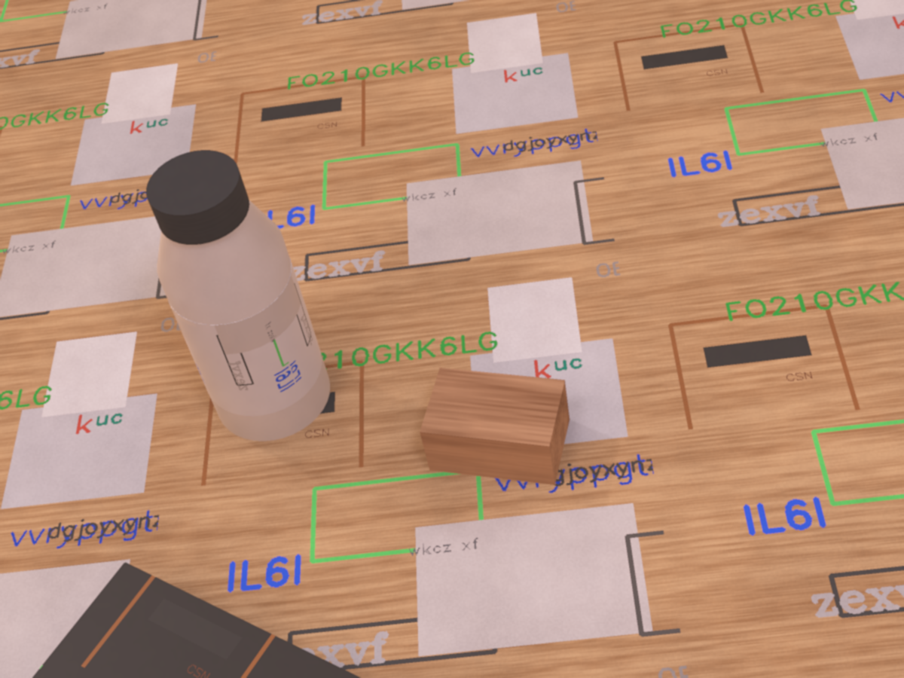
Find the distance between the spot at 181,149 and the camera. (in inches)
24.1 in or so.
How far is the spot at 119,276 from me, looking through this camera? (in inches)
The spot at 119,276 sits about 22.2 in away.
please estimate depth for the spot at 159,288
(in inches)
21.9 in.
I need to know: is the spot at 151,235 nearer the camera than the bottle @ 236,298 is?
No.
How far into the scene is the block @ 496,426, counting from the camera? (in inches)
Estimated at 18.0 in.
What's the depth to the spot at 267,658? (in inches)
Estimated at 16.2 in.
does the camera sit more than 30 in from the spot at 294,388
No.
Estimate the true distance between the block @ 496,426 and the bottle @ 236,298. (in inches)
Just about 3.8 in.
